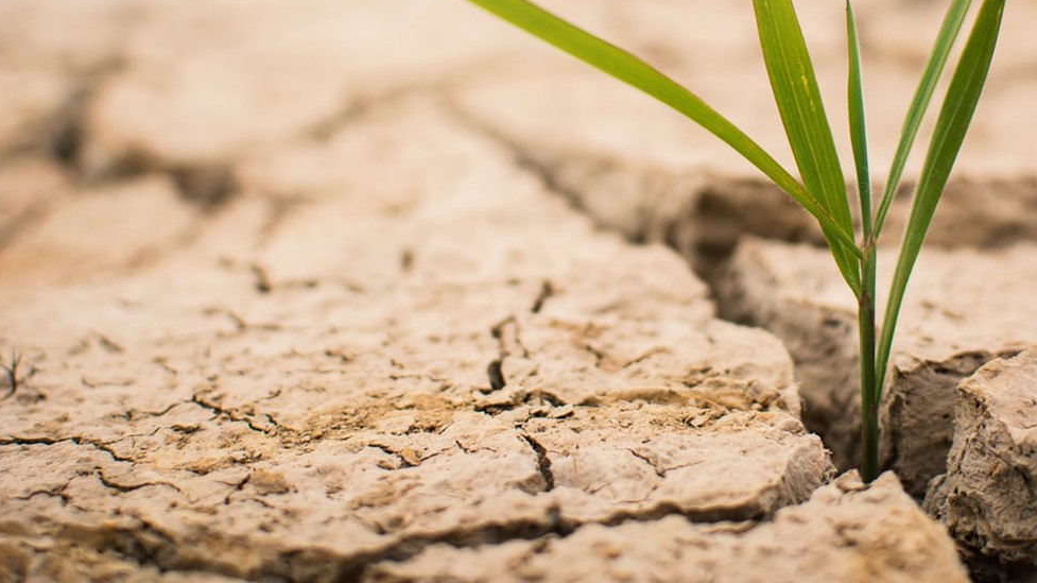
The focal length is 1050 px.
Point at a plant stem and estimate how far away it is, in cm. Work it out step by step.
Position in the image: (868, 363)
Endpoints: (868, 240), (868, 480)
Size in the image = 480 - 240 = 240 px
Real size ~ 3.8 cm
Distance = focal length * real size / size in the image = 1050 * 3.8 / 240 = 16.6 cm
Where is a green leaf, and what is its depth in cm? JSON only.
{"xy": [605, 62], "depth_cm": 14.9}
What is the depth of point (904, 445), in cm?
18.0
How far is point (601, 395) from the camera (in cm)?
18.4
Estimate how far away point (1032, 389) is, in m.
0.17
